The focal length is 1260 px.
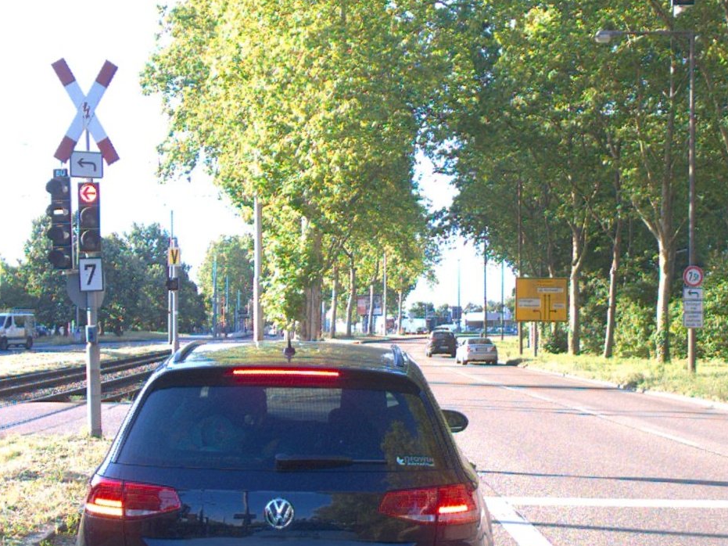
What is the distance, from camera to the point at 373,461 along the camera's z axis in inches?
188

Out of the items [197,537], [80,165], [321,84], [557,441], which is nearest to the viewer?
[197,537]

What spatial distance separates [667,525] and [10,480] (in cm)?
580

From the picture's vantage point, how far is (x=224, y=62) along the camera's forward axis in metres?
42.7

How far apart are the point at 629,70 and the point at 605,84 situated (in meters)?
1.24

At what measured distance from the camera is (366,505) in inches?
184

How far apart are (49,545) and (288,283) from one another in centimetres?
3228

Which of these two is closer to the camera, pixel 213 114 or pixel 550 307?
pixel 213 114

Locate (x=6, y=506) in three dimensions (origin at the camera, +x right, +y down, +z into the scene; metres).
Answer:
(-2.75, 1.71, 9.62)

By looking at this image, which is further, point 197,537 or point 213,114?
point 213,114

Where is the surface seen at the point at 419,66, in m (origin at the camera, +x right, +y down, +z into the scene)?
(1.54, -5.51, 35.64)

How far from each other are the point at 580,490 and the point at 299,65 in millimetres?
23772

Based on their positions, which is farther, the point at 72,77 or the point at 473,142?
the point at 473,142

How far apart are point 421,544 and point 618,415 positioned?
2026cm

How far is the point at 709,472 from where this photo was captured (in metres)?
14.3

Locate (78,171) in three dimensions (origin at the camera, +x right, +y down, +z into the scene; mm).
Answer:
(-3471, -1173, 15341)

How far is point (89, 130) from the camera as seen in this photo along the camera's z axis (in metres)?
15.4

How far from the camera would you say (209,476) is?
185 inches

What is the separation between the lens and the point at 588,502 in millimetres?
11502

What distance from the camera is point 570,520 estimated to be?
34.1 feet

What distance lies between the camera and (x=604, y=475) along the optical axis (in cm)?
1376

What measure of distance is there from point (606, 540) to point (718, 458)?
23.7ft

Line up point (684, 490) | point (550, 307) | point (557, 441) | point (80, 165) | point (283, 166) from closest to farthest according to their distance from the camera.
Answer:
point (684, 490) < point (80, 165) < point (557, 441) < point (283, 166) < point (550, 307)
